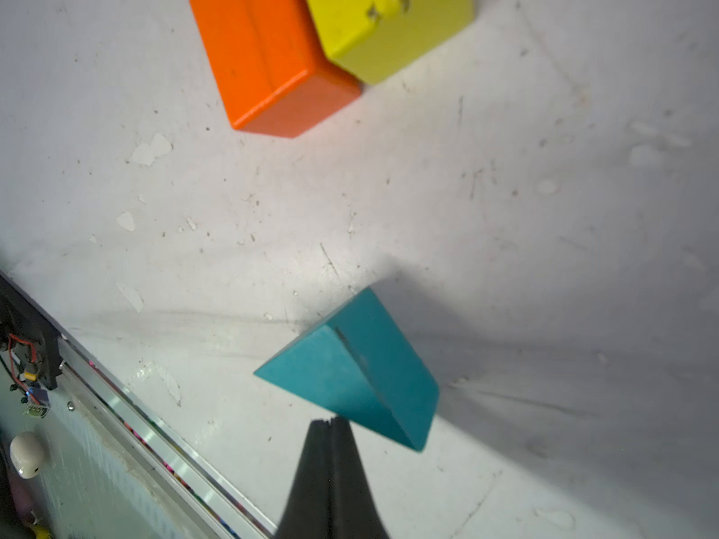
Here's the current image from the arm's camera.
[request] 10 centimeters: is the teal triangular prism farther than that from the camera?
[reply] no
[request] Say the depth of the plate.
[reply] I can't tell, because I don't see any plate.
